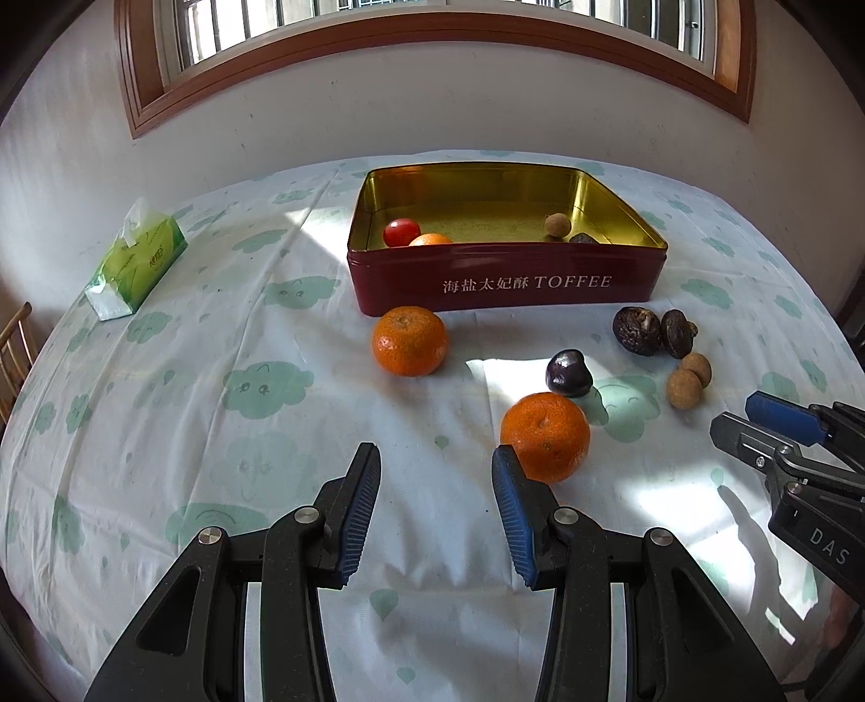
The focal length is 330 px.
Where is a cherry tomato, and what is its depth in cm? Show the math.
Pixel: (400, 233)
Endpoints: (382, 233), (420, 230)
Size in the image = sqrt((420 - 382)^2 + (233 - 230)^2) = 38 px
Real size: about 3.1 cm
Depth = focal length * real size / size in the image = 330 * 3.1 / 38 = 26.9 cm
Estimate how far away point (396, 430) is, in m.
0.168
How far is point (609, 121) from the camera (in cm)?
48.6
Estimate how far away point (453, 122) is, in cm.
52.6
